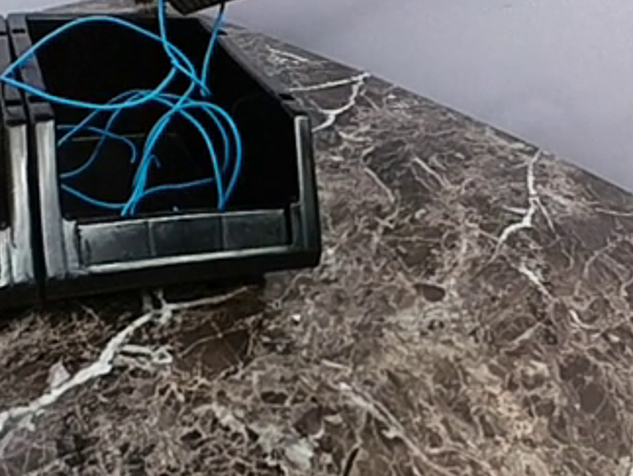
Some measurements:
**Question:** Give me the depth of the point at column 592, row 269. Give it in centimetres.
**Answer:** 40.7 cm

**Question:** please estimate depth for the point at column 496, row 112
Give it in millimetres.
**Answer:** 654 mm

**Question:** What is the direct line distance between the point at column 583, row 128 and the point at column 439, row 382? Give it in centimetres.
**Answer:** 42.8 cm

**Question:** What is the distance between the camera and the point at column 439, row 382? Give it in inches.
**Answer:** 11.1 in

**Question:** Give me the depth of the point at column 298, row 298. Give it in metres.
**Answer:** 0.312 m

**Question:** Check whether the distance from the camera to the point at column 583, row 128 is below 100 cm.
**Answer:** Yes

